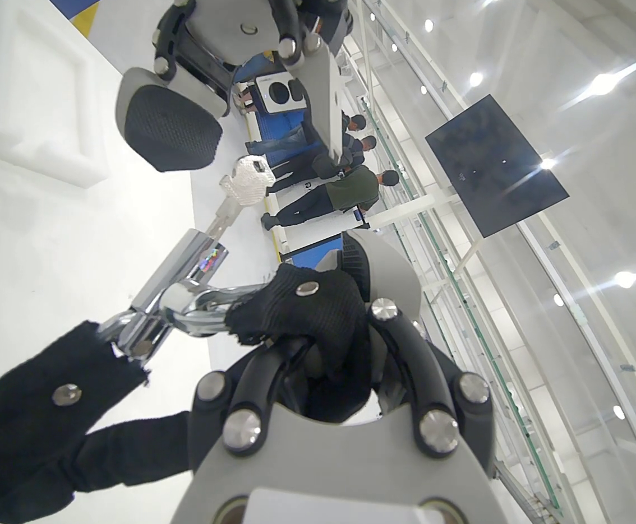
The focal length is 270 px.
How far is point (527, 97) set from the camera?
2870 millimetres

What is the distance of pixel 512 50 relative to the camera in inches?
112.22

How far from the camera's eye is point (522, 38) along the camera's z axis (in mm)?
2651

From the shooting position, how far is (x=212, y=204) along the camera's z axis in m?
2.336

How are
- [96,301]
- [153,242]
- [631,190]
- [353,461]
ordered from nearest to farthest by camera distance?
[353,461] → [96,301] → [153,242] → [631,190]

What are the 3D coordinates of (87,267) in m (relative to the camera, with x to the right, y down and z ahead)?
(-0.330, 0.008, 0.396)

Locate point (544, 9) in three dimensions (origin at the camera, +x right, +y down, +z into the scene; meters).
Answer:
(2.345, -2.637, 2.261)

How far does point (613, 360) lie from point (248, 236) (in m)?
4.275

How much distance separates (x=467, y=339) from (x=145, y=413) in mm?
5239

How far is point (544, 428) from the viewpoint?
375.3 cm

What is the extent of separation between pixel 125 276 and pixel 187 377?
0.692 ft

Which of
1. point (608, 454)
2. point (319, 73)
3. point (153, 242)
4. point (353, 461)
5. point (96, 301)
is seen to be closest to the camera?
point (353, 461)

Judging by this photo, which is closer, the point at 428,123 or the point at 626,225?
the point at 626,225

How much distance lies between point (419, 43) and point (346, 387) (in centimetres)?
585.1

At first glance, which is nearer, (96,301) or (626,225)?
(96,301)

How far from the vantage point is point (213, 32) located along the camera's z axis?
12.6cm

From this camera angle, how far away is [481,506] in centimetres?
4.6

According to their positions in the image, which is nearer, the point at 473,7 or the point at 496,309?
the point at 473,7

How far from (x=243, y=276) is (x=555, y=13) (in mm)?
3984

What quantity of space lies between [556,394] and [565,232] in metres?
2.542

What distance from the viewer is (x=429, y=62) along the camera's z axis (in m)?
3.942

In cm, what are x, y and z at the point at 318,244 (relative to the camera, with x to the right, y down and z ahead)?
(6.4, -22.5, 333.9)

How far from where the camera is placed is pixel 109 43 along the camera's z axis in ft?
5.224
